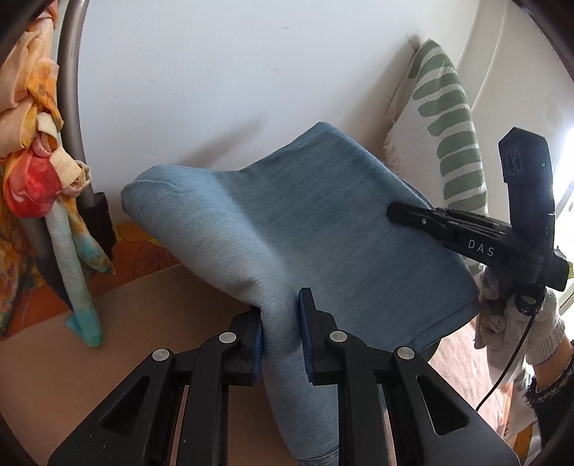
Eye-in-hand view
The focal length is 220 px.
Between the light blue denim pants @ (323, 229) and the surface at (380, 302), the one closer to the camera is the surface at (380, 302).
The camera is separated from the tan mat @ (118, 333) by 13 cm.
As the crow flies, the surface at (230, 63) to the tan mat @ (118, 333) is 27 cm.
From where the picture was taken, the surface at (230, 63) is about 16 cm away.
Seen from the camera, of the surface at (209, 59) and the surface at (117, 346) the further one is the surface at (209, 59).
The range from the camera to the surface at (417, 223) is 16 cm.
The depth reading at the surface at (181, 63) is 13 cm.
